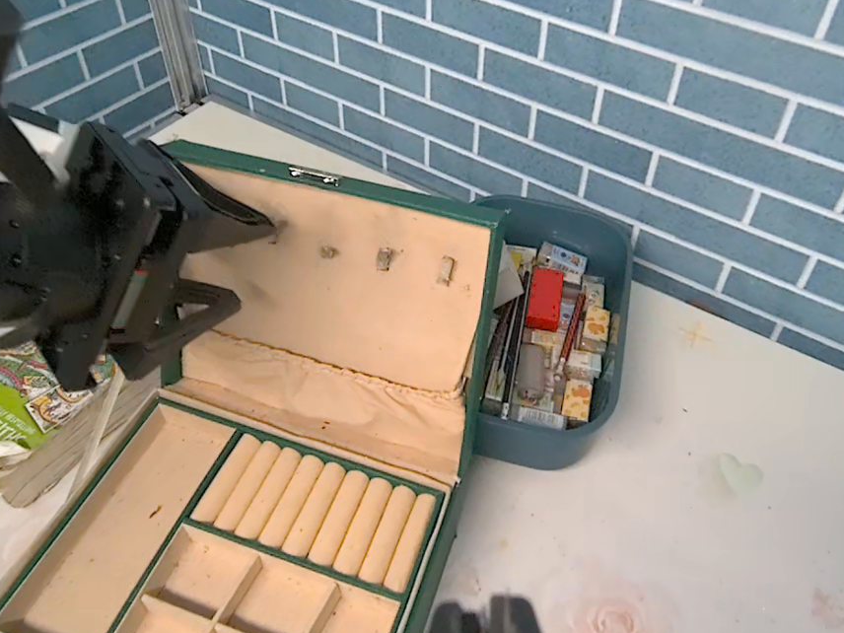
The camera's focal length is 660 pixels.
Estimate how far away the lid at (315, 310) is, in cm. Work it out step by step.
Physical span: about 17.9 cm
Edge pixels: (289, 433), (345, 178)
Apparent span = sqrt((345 - 289)^2 + (433 - 178)^2) = 261 px
Distance from the camera = focal length * physical span / apparent span = 660 * 17.9 / 261 = 45.3 cm
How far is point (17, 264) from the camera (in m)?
0.247
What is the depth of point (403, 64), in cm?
71.7
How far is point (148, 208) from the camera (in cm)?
27.6
